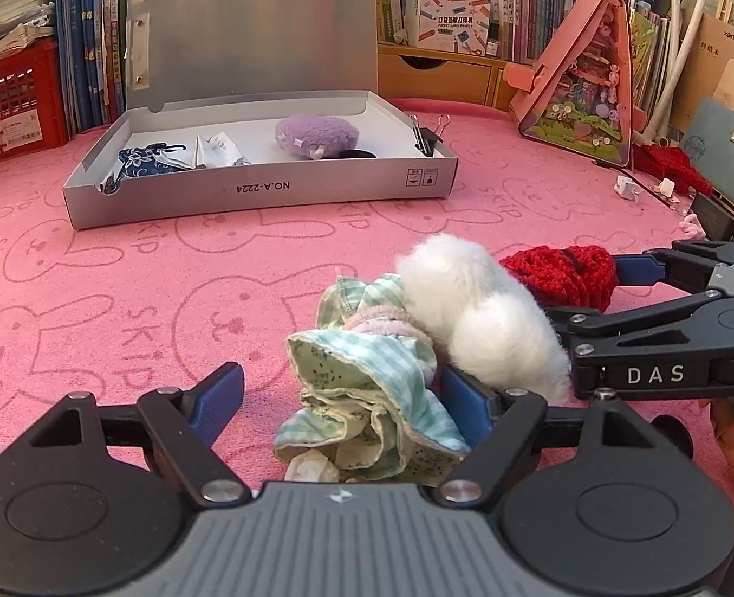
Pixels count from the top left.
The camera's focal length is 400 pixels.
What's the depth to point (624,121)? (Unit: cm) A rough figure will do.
Estimated at 44 centimetres.
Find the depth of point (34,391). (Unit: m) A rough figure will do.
Roughly 0.14 metres from the viewpoint.
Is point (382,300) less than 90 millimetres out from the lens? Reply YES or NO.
NO
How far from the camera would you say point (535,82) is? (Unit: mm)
About 475 millimetres from the camera.
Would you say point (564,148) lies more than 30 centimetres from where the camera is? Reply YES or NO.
YES
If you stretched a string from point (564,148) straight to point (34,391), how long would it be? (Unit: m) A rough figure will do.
Just about 0.61 metres.
